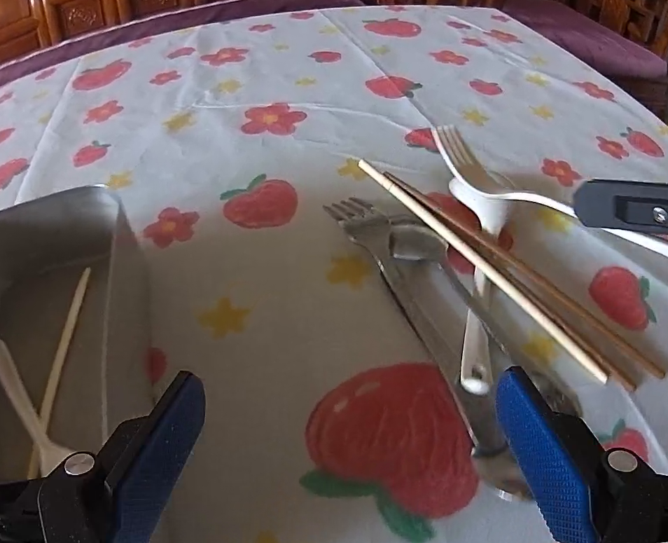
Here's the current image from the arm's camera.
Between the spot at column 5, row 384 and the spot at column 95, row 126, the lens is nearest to the spot at column 5, row 384.
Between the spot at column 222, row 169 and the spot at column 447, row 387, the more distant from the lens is the spot at column 222, row 169.
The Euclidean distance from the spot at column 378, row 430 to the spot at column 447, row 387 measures 1.6 inches.
